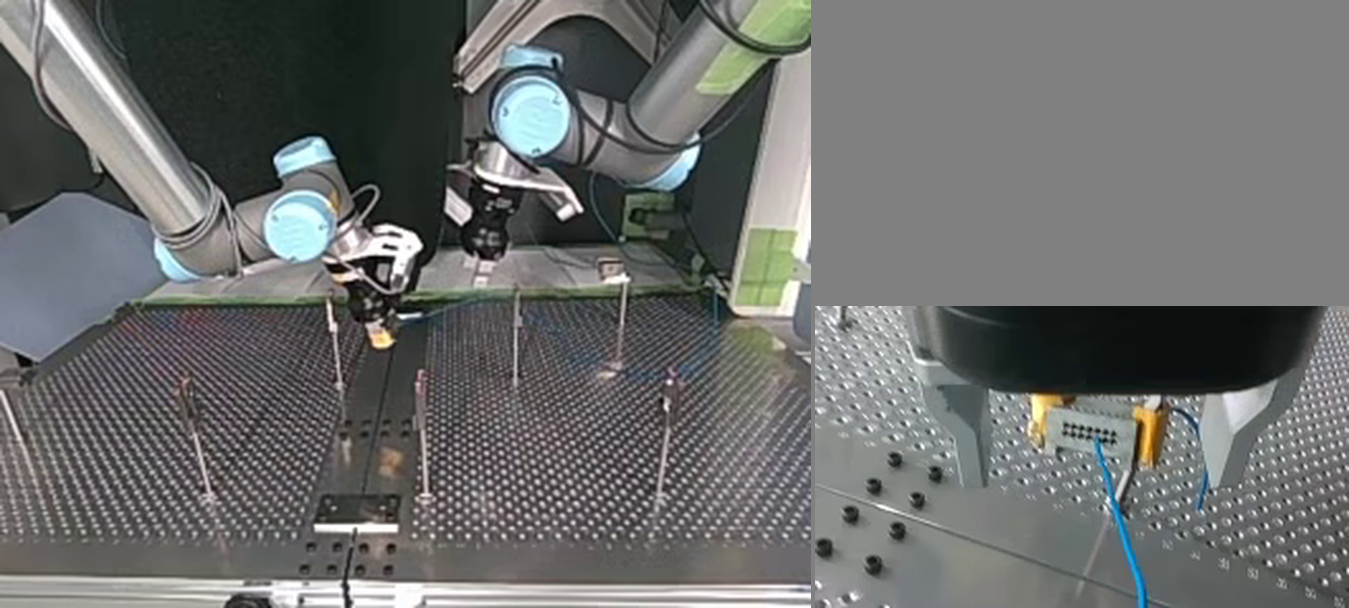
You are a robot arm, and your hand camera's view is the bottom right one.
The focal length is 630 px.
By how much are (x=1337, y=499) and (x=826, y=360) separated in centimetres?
43.7

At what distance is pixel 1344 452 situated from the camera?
1.969ft

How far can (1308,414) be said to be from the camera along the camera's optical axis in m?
0.644

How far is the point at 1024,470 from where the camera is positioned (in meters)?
0.460

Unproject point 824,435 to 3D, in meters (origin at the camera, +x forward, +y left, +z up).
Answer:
(0.434, 0.181, 0.015)

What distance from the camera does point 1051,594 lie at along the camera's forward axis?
1.238 ft

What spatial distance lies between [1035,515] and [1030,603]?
73 mm

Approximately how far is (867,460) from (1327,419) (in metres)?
0.452

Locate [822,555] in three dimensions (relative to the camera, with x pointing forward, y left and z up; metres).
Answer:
(0.354, 0.148, -0.056)

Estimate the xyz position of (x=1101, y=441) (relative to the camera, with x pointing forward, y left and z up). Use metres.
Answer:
(0.316, -0.010, 0.008)

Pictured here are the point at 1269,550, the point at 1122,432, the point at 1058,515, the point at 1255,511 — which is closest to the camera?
the point at 1122,432

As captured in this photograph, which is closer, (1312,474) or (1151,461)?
(1151,461)

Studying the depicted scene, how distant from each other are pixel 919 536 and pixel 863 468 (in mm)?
71

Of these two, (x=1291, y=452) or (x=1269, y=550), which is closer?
(x=1269, y=550)

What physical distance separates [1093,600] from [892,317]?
354 mm

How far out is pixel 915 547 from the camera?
0.378 metres

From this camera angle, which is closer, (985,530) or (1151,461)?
(1151,461)

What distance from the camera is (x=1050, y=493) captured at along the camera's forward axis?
0.449 m

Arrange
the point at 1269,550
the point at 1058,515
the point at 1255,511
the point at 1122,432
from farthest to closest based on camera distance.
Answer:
the point at 1255,511 → the point at 1269,550 → the point at 1058,515 → the point at 1122,432

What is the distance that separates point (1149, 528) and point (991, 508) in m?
0.112

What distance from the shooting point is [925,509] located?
0.404 m

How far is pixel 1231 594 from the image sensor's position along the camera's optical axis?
0.417 meters

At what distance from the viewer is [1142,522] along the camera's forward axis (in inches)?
17.72
